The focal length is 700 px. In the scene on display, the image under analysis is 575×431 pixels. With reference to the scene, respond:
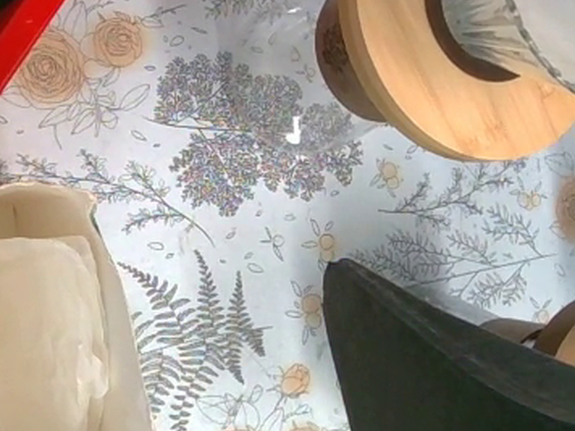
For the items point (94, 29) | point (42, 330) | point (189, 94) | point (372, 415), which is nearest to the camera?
point (372, 415)

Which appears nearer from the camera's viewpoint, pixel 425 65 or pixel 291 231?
pixel 425 65

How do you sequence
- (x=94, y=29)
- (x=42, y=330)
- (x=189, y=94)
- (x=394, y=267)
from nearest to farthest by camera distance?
(x=42, y=330)
(x=94, y=29)
(x=189, y=94)
(x=394, y=267)

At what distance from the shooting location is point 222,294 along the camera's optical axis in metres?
0.38

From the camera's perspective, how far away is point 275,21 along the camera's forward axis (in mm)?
402

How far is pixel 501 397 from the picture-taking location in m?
0.09

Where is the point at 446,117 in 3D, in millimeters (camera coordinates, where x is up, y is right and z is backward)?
(36, 56, -271)

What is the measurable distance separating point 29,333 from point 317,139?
23.7 centimetres

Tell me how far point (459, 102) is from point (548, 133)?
0.04m

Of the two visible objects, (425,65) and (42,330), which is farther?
(425,65)

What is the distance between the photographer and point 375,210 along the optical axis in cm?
43.4

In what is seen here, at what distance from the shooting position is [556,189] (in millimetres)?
505

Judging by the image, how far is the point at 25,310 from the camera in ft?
0.70

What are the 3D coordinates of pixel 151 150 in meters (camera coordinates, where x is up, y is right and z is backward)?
(0.034, -0.073, -0.364)

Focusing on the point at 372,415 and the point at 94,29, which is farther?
the point at 94,29

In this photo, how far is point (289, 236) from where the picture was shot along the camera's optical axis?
0.41 metres

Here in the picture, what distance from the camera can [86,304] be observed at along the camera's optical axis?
225 millimetres

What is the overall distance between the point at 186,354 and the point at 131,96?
14.1 cm

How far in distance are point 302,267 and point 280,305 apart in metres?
0.03

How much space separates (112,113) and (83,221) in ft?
0.49

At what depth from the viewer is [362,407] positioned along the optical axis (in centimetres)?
13.3

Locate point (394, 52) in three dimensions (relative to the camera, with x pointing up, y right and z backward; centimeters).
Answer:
(5.9, 3.7, -26.1)

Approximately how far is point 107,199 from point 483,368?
28.3cm
